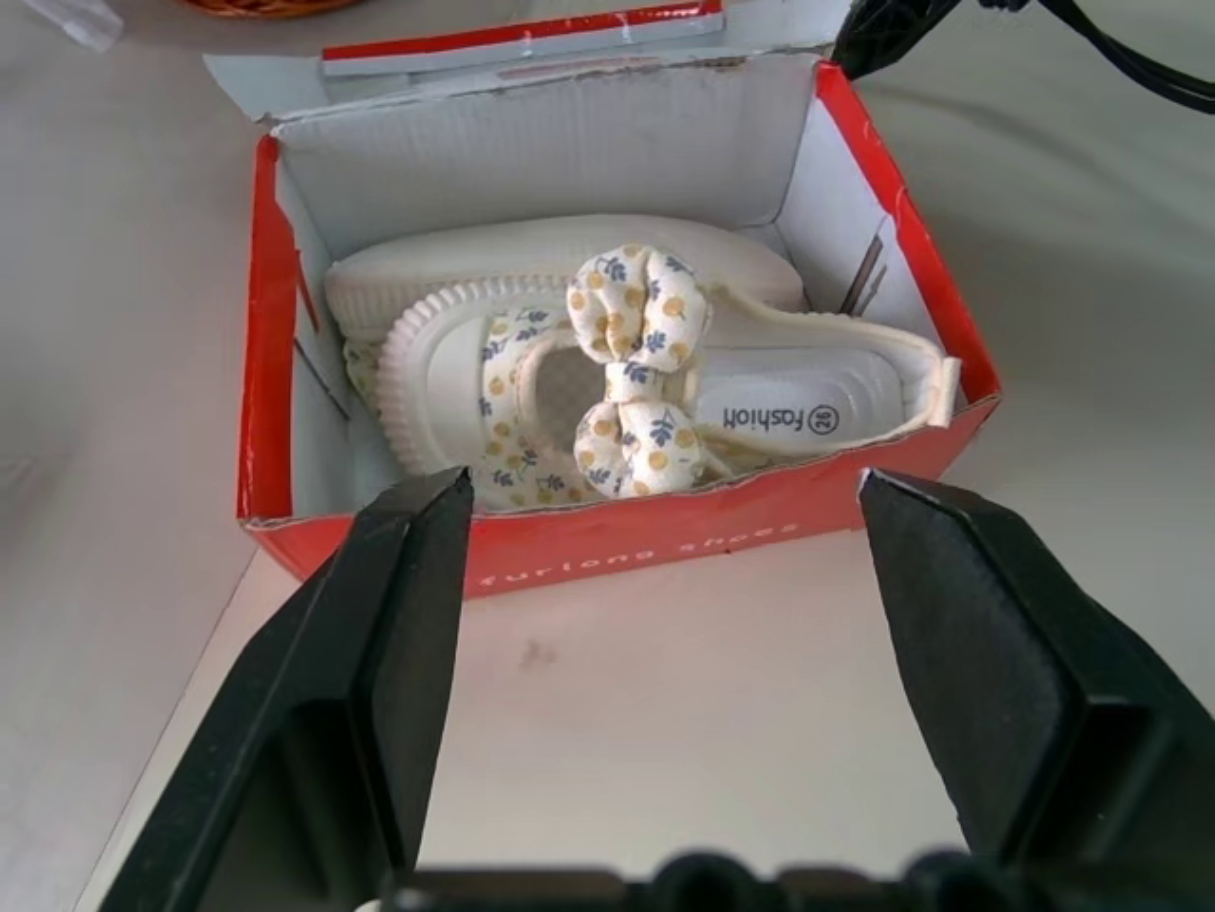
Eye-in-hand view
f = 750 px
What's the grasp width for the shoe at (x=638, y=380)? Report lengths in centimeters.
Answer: about 6.0 cm
